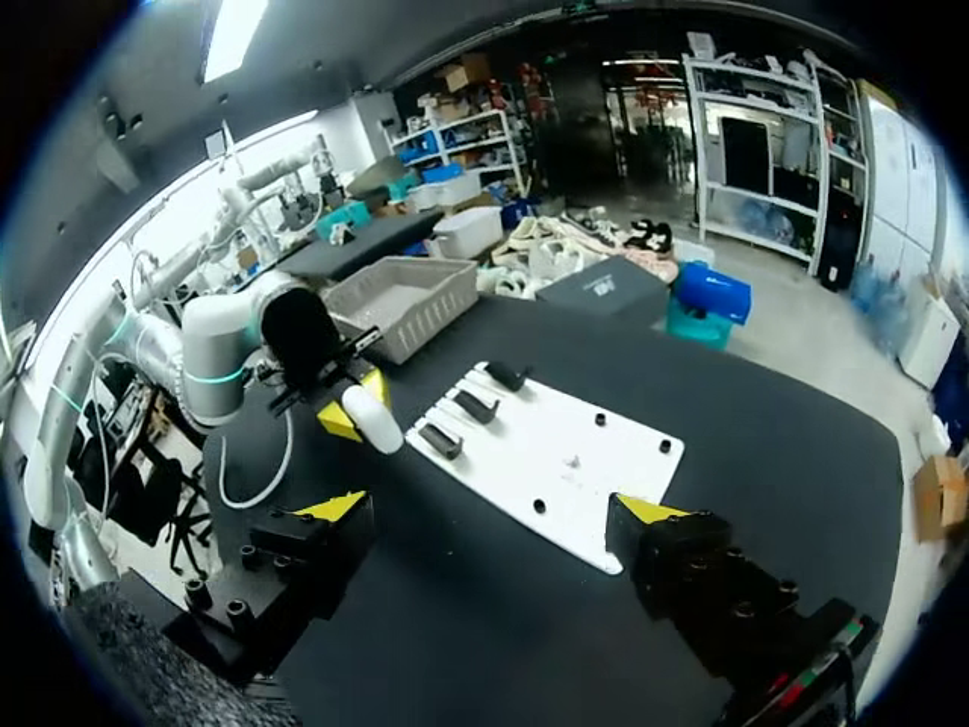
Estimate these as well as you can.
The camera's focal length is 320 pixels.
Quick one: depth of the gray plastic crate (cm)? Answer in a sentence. It's 70.6 centimetres away.
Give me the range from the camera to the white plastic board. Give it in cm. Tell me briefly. About 32.3 centimetres from the camera.
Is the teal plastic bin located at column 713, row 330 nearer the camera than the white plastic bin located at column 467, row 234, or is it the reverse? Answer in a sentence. That would be the teal plastic bin.
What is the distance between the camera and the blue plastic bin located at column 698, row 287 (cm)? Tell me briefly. 105.1 centimetres from the camera.
